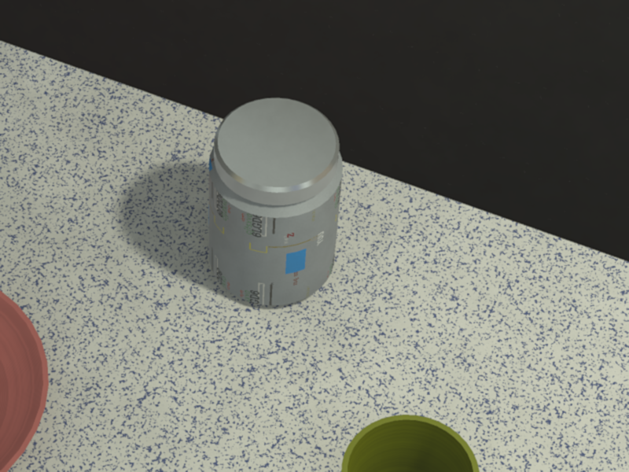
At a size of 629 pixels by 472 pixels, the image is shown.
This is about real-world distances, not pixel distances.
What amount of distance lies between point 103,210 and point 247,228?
0.440 ft

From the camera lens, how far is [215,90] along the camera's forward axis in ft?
5.095

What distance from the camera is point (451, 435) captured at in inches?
33.70

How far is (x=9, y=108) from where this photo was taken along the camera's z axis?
1094mm

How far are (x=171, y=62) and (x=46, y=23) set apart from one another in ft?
0.417

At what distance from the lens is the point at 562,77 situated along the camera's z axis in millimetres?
1367

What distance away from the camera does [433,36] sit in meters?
1.392

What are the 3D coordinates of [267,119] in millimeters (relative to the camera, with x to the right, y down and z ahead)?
(-26, -65, 954)

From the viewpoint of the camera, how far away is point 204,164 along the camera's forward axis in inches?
42.23

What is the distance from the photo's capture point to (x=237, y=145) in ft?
3.089

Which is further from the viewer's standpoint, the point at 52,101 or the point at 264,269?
the point at 52,101

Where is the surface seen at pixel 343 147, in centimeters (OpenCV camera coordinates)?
(2.6, -7.9, 153.9)

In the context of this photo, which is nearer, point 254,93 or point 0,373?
point 0,373

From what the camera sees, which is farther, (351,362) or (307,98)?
(307,98)

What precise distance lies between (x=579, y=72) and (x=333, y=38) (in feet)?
0.703

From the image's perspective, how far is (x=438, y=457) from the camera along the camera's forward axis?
87.3 cm

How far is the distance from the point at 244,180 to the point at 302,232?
0.161 ft
